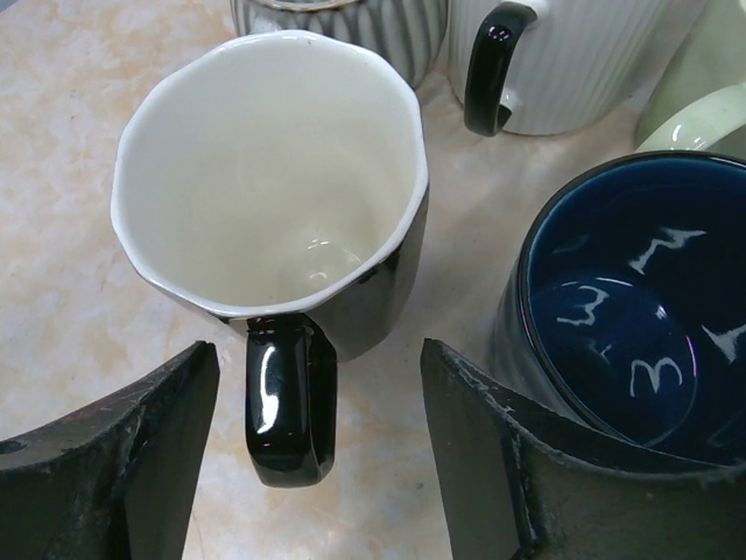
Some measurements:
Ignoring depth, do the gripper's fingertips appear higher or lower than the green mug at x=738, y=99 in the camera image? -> In the camera image, the gripper's fingertips appear lower than the green mug at x=738, y=99.
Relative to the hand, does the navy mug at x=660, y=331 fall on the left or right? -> From what I can see, right.
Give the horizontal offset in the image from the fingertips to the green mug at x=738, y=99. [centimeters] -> It comes to 12.9cm right.
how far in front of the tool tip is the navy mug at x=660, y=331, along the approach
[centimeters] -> Approx. 3.2cm.
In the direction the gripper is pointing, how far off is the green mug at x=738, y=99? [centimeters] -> Approx. 6.1cm.
